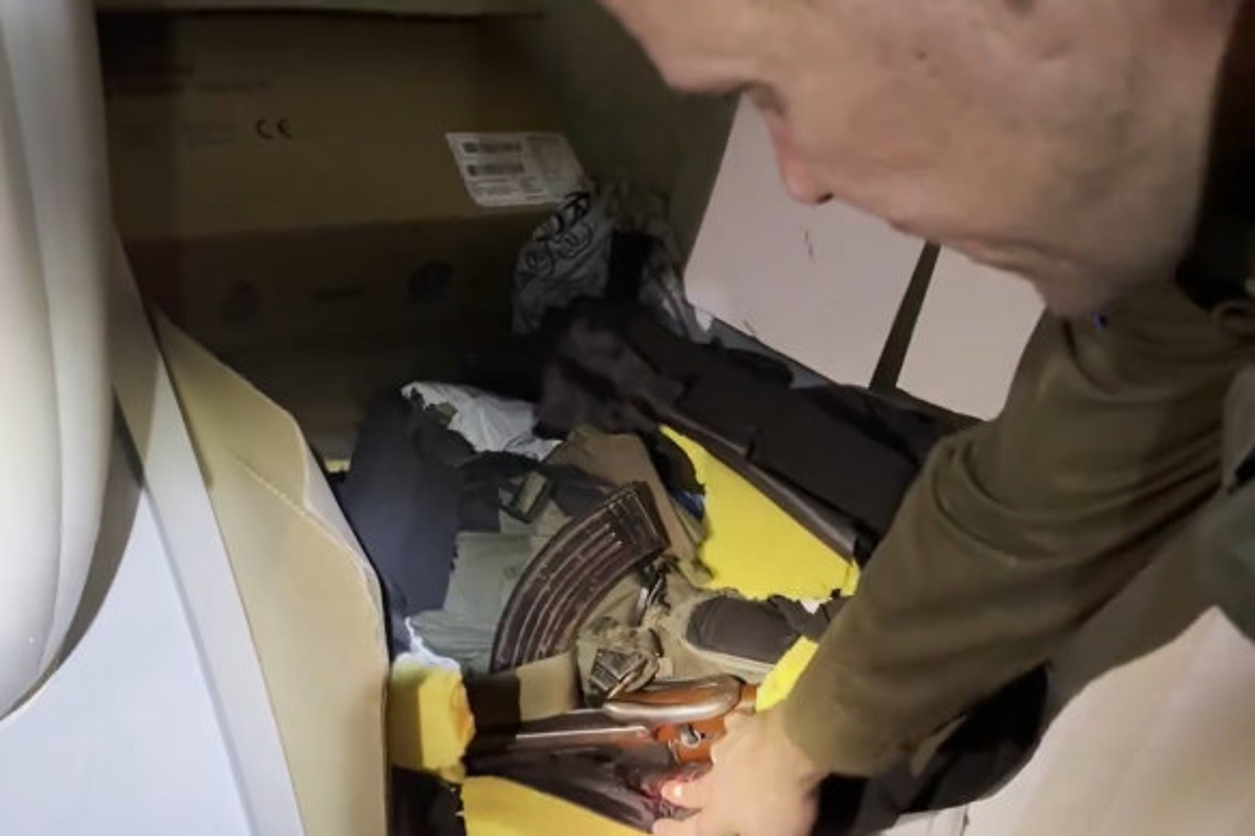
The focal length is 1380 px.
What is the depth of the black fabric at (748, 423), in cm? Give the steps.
Edges: (544, 335), (916, 477)
True size ~ 30.9 cm
Size in pixels = sqrt((916 - 544)**2 + (477 - 335)**2) = 398 px
Distance = focal length * true size / size in pixels = 1380 * 30.9 / 398 = 107.1 cm
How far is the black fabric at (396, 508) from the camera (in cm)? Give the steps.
Edges: (435, 413), (394, 623)
True size ~ 16.4 cm
Size in pixels = sqrt((435 - 394)**2 + (623 - 413)**2) = 214 px
Distance = focal length * true size / size in pixels = 1380 * 16.4 / 214 = 105.8 cm
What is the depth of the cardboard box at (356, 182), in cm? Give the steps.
Edges: (108, 129), (559, 129)
True size ~ 35.1 cm
Size in pixels = 559 - 108 = 451 px
Distance = focal length * true size / size in pixels = 1380 * 35.1 / 451 = 107.4 cm
